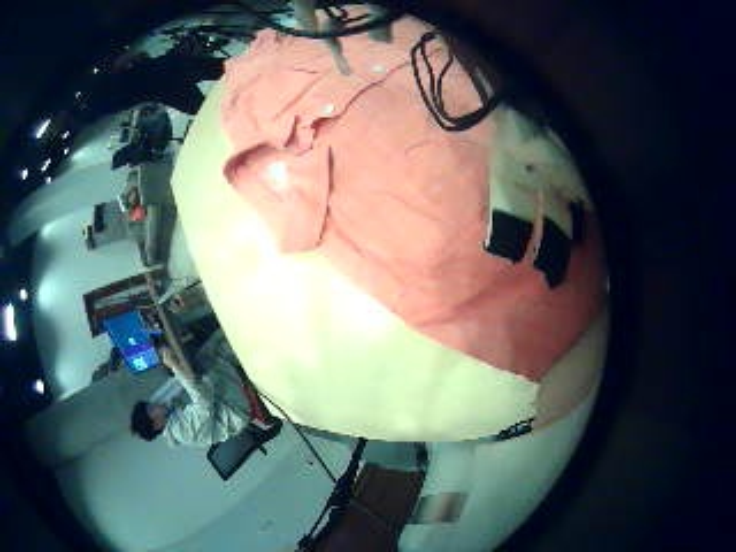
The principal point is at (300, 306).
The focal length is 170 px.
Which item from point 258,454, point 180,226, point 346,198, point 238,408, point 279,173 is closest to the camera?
point 346,198

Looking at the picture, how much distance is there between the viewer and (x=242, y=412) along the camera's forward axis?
3.466 ft

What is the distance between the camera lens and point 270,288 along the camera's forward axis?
244 millimetres

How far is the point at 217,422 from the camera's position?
950mm

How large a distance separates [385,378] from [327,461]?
1.787 meters

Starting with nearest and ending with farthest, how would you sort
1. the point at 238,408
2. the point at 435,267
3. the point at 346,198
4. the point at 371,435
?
the point at 435,267 → the point at 346,198 → the point at 371,435 → the point at 238,408

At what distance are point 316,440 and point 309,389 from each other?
190.6 cm

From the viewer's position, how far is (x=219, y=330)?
53.11 inches

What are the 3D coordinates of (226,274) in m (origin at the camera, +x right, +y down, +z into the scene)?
(-0.141, -0.059, 0.308)

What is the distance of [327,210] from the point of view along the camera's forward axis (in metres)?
0.141

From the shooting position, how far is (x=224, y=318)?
15.00 inches

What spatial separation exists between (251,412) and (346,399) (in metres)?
1.191

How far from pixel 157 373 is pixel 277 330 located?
269.7 centimetres

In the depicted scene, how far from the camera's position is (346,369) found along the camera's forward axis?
210mm

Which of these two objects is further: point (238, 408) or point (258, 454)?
point (258, 454)

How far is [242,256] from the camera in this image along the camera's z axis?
259 millimetres

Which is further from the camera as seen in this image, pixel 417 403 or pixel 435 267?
pixel 417 403

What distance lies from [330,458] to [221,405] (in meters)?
1.176

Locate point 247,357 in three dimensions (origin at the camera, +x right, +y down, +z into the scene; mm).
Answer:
(-124, 119, 377)

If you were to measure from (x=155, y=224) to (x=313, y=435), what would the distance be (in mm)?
3822

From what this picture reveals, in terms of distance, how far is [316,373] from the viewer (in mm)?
249

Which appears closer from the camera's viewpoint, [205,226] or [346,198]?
[346,198]

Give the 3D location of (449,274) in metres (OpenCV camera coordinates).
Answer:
(0.104, -0.022, 0.096)
